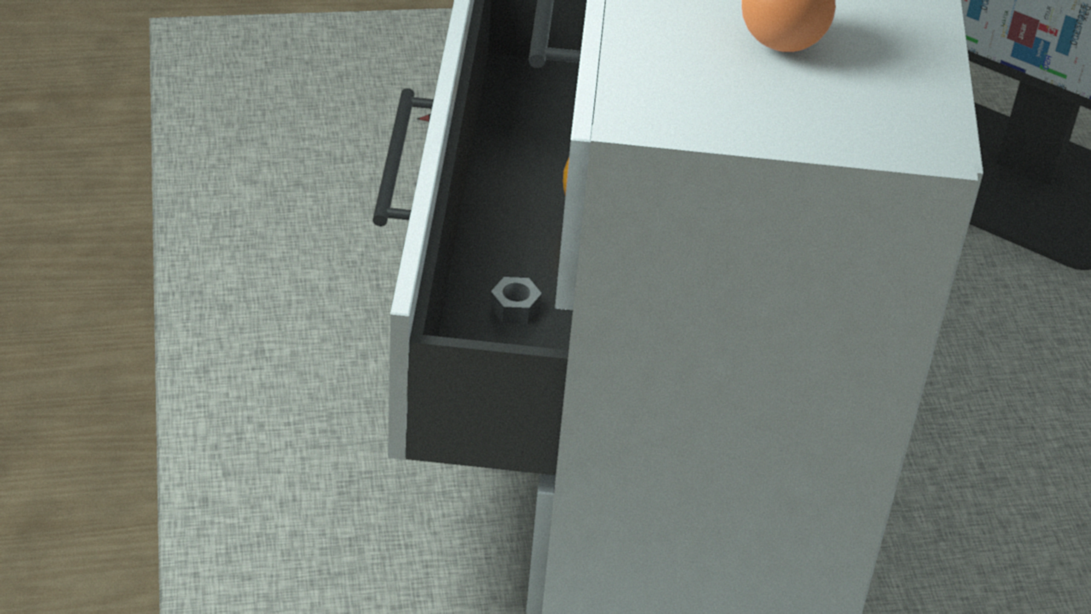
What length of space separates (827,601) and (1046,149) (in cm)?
65.8

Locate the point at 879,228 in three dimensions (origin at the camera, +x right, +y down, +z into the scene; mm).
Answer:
(195, -46, 1174)

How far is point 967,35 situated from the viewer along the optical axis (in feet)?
6.078

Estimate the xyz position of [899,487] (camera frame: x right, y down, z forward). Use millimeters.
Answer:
(286, 145, 1620)

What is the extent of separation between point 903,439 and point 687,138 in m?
0.271

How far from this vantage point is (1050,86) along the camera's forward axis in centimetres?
183.4

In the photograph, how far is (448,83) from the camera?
57.70 inches

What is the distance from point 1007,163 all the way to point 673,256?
813mm

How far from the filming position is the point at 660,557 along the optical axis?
4.550 feet

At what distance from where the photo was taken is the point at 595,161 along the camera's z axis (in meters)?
1.158

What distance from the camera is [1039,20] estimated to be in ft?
5.910

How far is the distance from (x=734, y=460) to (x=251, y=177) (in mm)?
701

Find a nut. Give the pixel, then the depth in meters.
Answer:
(517, 292), 1.494 meters

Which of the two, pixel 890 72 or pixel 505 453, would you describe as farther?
pixel 505 453

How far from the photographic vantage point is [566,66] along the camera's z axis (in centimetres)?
172.0

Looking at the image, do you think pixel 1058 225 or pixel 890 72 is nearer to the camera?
pixel 890 72

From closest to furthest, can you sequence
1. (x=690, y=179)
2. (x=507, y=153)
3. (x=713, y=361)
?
(x=690, y=179)
(x=713, y=361)
(x=507, y=153)

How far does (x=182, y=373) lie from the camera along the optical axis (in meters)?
1.661
